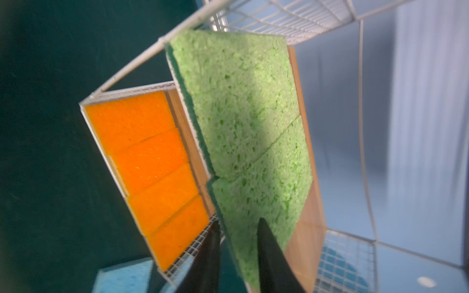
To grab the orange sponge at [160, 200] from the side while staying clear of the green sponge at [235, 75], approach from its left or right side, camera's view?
left
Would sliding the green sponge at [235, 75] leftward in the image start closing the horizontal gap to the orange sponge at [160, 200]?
yes
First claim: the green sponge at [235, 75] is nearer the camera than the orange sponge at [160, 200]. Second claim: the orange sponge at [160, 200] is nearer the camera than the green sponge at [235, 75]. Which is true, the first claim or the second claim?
the first claim
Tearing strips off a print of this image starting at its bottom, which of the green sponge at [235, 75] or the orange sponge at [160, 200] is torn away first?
the orange sponge
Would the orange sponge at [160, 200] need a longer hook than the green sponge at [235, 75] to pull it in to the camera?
yes
